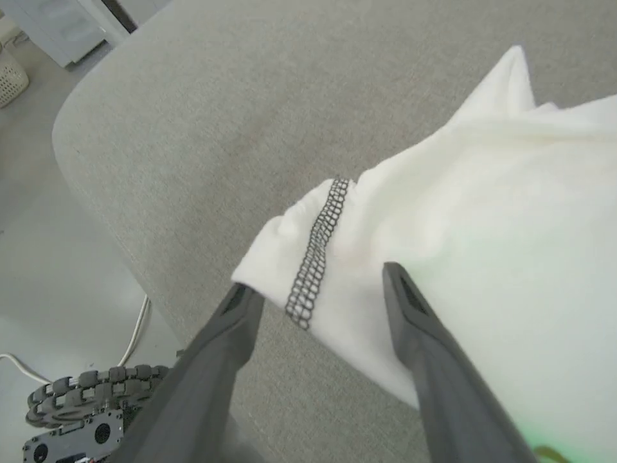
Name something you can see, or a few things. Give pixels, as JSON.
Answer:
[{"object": "studded wheel", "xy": [96, 385]}]

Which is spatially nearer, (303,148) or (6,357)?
(303,148)

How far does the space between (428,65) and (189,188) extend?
0.628 ft

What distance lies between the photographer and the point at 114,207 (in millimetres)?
273

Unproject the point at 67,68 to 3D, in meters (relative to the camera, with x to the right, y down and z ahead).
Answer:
(-1.052, -0.710, 1.389)

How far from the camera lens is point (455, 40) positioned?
0.208 metres

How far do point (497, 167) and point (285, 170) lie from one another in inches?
4.97

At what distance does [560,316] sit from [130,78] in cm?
40.5

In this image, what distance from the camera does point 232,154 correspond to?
0.778 feet

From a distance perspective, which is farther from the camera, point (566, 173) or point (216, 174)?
point (216, 174)

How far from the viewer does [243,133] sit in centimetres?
23.9

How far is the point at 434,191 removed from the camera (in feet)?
0.523

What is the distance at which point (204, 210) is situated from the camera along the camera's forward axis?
234 millimetres

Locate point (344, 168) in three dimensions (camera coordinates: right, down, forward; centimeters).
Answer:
(2.3, -3.9, 19.7)

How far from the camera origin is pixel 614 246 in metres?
0.138

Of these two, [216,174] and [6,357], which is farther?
[6,357]

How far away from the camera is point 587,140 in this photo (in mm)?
152
